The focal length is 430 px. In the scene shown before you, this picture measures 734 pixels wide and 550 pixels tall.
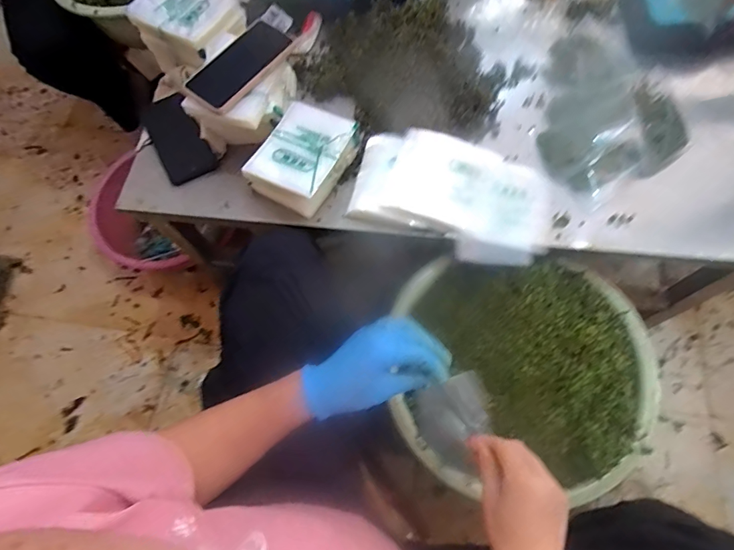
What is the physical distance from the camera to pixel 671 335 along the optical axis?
38.27 inches

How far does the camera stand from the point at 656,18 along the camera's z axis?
0.717 m

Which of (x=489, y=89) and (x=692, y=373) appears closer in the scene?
(x=489, y=89)

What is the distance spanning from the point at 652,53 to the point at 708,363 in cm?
69.3

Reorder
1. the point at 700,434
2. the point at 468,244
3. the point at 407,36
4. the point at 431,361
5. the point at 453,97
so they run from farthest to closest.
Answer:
the point at 700,434 > the point at 407,36 > the point at 453,97 > the point at 468,244 > the point at 431,361

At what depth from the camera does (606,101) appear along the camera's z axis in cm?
63.4

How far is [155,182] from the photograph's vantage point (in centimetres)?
73.1

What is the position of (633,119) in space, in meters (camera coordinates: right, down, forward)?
(0.394, -0.229, 0.621)

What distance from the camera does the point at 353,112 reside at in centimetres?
72.2

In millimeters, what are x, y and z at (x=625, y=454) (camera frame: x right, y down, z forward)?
(337, 233, 547)

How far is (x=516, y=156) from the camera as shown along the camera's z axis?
66.2 cm

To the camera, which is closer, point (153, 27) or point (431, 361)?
point (431, 361)

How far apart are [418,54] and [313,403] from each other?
576 millimetres

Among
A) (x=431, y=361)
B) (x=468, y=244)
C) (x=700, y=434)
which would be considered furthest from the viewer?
(x=700, y=434)

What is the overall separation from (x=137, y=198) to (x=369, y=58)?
457mm

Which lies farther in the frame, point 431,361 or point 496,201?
point 496,201

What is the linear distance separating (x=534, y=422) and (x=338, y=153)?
451 mm

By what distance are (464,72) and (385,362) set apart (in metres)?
0.513

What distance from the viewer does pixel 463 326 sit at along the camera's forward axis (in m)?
0.612

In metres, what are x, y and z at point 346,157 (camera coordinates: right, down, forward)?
(-0.030, -0.178, 0.648)

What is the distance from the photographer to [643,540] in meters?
0.435

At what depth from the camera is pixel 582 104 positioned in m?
0.656

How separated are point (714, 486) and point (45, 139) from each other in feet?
7.398
